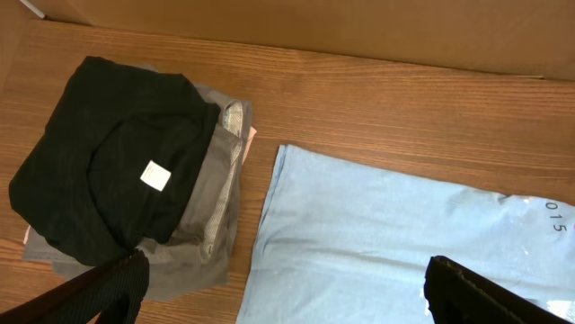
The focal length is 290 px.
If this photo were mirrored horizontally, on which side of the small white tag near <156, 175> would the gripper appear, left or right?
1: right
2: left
2
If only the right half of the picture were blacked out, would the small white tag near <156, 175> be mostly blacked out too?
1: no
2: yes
1
